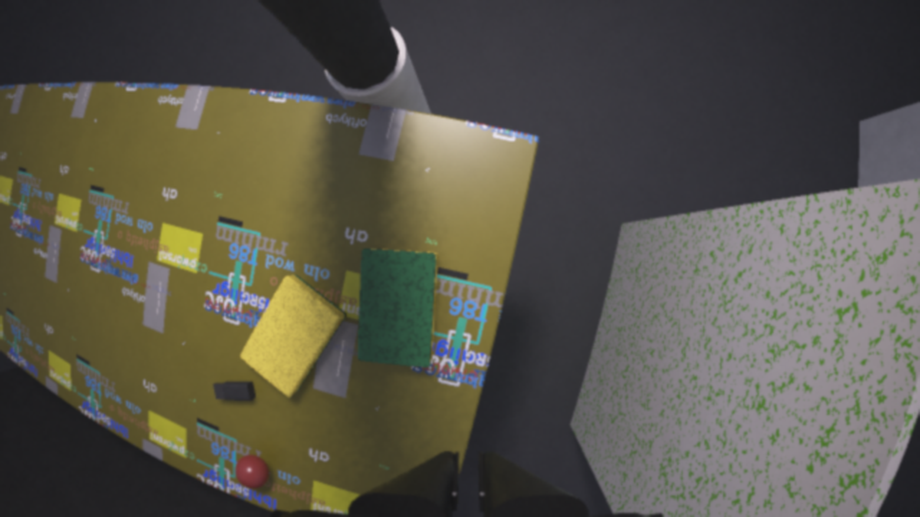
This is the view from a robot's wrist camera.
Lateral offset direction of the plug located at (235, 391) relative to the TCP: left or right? Left.
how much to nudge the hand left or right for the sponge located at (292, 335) Left: 7.2in.
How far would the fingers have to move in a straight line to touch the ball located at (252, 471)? 16.4in.
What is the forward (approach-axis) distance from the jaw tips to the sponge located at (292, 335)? 11.2in.
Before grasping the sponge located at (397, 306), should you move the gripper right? No.
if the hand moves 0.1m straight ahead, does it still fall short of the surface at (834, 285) Yes.
